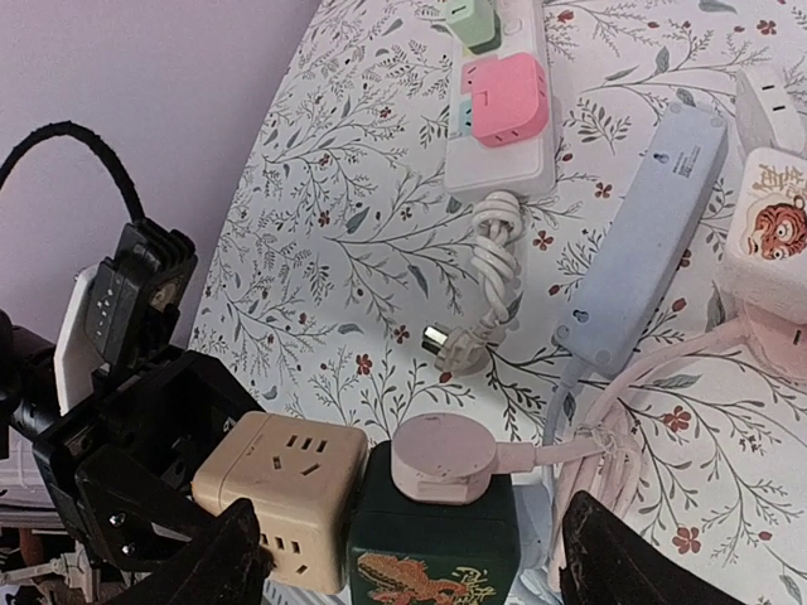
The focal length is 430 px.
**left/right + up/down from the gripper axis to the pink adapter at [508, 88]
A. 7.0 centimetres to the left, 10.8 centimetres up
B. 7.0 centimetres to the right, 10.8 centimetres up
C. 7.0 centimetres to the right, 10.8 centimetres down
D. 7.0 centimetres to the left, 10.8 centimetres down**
B

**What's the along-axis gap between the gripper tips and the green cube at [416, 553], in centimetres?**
1.0 centimetres.

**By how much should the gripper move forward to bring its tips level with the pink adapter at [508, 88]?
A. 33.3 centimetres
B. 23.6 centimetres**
B

